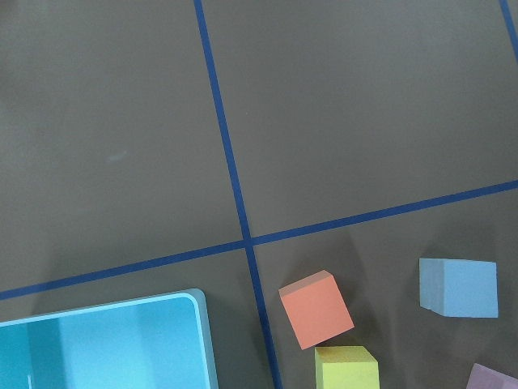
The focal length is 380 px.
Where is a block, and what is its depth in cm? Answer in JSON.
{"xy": [319, 316], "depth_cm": 40.6}
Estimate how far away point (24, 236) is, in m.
0.474
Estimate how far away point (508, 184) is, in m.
0.479
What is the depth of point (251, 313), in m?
0.465
